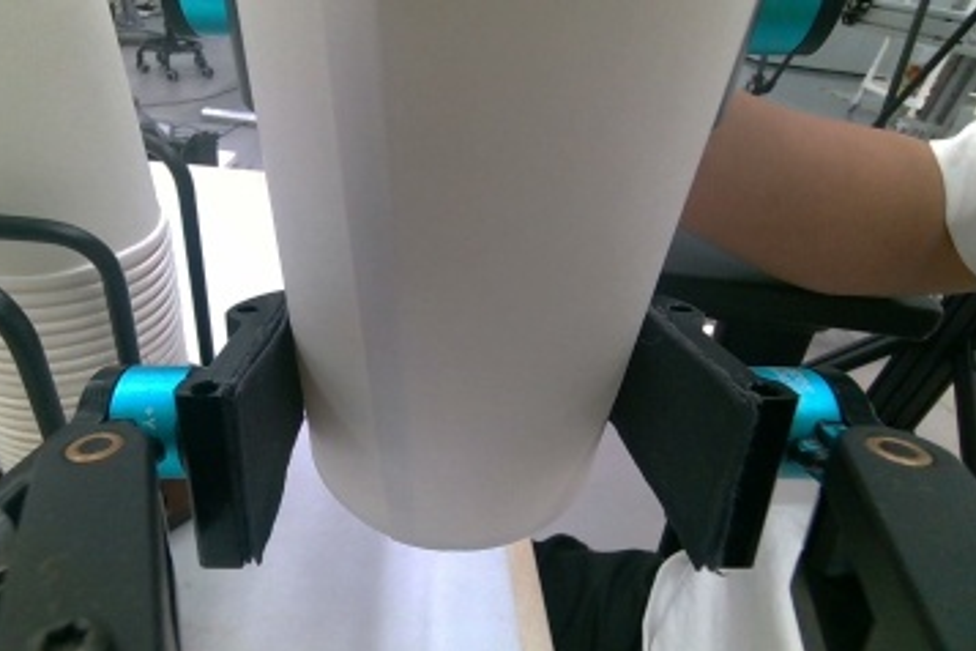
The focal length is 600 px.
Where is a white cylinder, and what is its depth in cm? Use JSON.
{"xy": [488, 127], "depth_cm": 5.7}
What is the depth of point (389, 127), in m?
0.058
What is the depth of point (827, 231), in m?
0.290
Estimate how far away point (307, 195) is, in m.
0.069
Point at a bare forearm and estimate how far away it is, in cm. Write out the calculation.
Location: (816, 195)
Opposite edges: (821, 291), (862, 126)
Apparent span = √((862 - 821)² + (291 - 126)²) = 170 px
True span ≈ 8.3 cm
Depth = focal length × true span / apparent span = 600 × 8.3 / 170 = 29.3 cm
